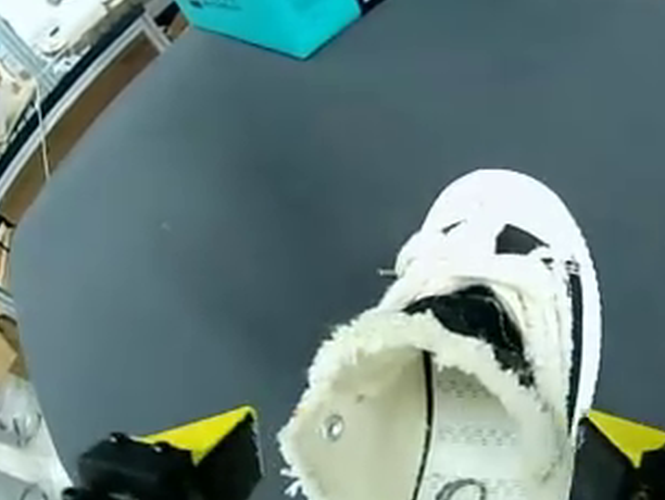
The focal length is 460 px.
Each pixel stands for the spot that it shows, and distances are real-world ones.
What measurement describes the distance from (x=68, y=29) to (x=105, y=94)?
30.2cm

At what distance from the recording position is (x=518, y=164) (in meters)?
0.276

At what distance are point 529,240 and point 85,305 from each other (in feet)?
1.325

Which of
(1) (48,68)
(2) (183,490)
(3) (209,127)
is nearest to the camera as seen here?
(2) (183,490)

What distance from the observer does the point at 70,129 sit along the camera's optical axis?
116.4 centimetres

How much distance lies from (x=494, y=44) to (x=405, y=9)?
130 mm

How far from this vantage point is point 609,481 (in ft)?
0.232

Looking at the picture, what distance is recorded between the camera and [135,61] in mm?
1215

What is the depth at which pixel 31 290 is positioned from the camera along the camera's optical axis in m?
0.491

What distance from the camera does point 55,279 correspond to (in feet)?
1.534

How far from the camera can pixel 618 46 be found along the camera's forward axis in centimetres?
29.1

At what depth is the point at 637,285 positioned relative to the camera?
0.671ft

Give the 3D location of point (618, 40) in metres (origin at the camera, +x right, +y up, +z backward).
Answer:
(0.229, 0.176, -0.294)

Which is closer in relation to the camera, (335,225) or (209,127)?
(335,225)

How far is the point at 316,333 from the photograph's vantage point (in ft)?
0.918

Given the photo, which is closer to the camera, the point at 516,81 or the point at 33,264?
the point at 516,81

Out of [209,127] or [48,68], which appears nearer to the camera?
[209,127]

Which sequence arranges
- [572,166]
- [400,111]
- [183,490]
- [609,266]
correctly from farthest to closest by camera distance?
1. [400,111]
2. [572,166]
3. [609,266]
4. [183,490]

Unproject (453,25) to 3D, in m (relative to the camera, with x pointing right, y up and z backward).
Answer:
(0.107, 0.214, -0.384)

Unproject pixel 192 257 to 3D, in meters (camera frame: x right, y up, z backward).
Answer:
(-0.116, -0.006, -0.366)

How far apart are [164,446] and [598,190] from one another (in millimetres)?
264

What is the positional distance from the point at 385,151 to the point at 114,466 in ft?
0.972

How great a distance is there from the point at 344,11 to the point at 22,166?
3.651 feet
